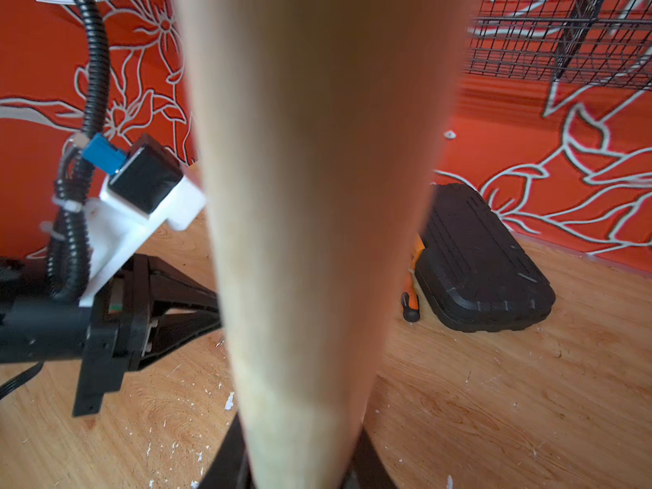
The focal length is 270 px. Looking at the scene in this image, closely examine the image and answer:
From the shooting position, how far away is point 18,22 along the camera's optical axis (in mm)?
378

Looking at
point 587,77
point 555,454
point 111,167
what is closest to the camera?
point 111,167

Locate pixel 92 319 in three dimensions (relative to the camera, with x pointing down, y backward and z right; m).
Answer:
(0.042, -0.152, -0.142)

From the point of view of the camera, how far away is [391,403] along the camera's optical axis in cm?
35.0

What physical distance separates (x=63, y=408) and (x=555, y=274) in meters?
0.743

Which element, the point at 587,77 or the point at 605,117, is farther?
the point at 605,117

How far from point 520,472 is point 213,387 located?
0.354 metres

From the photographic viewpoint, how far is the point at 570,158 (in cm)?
46.6

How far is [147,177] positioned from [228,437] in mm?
138

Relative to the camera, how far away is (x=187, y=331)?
8.39 inches

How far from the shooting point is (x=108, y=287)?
0.168m

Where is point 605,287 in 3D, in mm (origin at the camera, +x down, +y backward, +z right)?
(60, -473, 424)

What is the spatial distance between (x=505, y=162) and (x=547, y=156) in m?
0.054

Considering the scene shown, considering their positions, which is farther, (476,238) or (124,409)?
(476,238)

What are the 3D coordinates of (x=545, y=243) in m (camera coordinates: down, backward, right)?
(-0.002, -0.535, 0.385)

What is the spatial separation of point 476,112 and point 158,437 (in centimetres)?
63.8

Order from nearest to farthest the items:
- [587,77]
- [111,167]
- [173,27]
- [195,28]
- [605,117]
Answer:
[195,28]
[111,167]
[587,77]
[605,117]
[173,27]

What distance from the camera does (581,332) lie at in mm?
422

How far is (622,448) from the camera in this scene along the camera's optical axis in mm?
334

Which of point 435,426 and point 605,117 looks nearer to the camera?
point 435,426

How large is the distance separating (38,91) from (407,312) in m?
0.716

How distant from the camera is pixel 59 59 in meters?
0.436

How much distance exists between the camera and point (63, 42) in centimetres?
43.4
